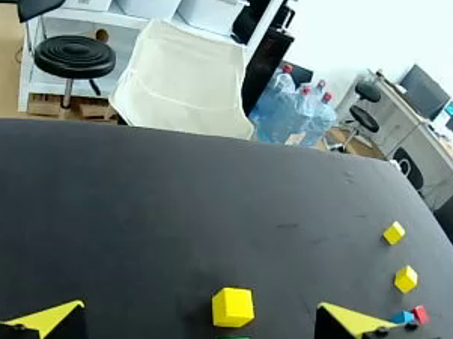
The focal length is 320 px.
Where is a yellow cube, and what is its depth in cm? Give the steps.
Pixel: (234, 312)
Endpoints: (212, 307), (252, 307)
Span in the image = 252 - 212 = 40 px
Real span ~ 3.8 cm
Distance from the camera = focal length * real span / span in the image = 320 * 3.8 / 40 = 30.4 cm
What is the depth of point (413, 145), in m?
2.75
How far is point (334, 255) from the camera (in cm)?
44.3
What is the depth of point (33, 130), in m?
0.37
